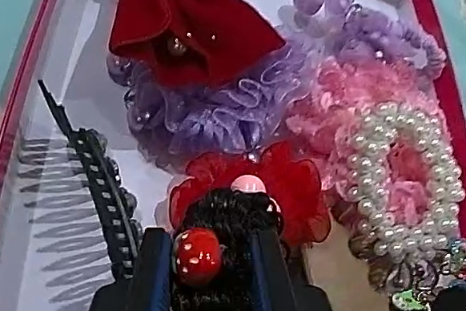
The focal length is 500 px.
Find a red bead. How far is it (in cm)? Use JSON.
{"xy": [197, 246], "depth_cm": 11.6}
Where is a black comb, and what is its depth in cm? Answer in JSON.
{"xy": [97, 184], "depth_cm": 16.9}
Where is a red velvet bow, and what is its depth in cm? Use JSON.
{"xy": [175, 10], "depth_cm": 17.6}
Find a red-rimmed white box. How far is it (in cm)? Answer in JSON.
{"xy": [424, 10], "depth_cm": 28.4}
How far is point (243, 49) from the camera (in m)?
0.185
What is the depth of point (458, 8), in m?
0.337
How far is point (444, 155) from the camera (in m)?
0.190
